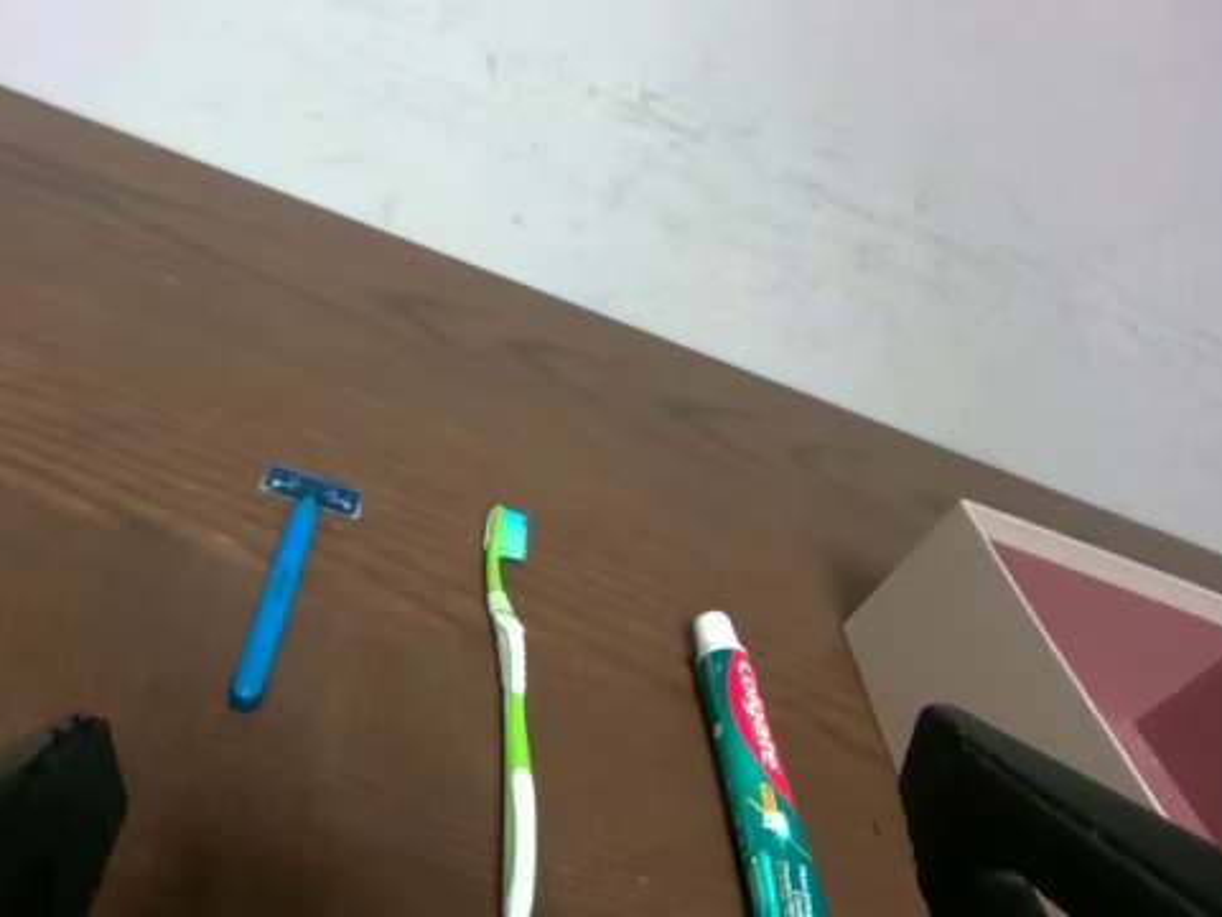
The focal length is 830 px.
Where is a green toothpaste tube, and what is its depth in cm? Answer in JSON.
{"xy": [772, 841], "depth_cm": 28.7}
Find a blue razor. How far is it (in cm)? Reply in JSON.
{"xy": [314, 492], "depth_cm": 35.7}
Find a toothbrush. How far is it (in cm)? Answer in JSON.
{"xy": [505, 520], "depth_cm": 37.8}
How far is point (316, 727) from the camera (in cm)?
27.4
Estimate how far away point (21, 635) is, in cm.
26.1
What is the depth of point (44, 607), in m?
0.27
